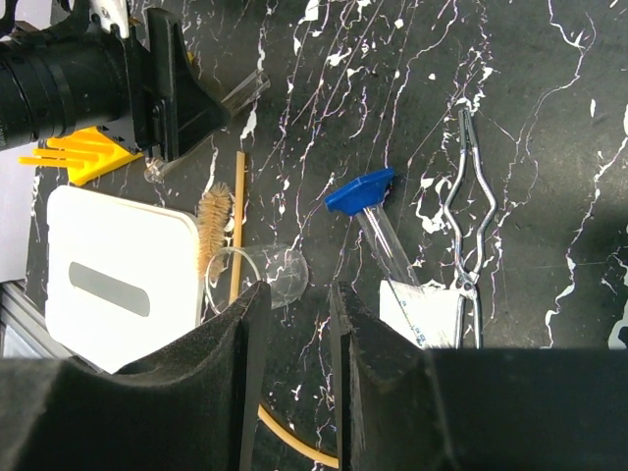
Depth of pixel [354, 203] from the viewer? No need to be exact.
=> 291 mm
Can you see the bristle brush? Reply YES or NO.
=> YES
